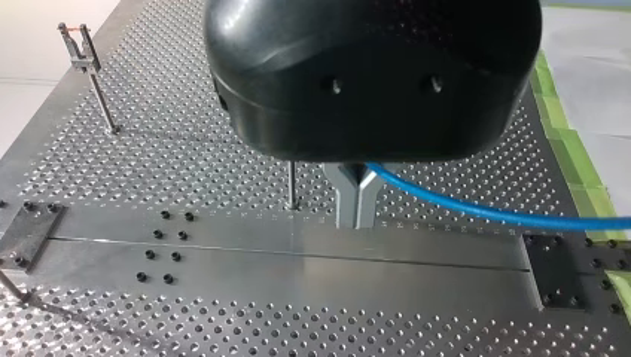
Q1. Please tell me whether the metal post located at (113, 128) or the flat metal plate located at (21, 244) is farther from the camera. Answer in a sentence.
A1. Of the metal post located at (113, 128) and the flat metal plate located at (21, 244), the one sitting further away is the metal post.

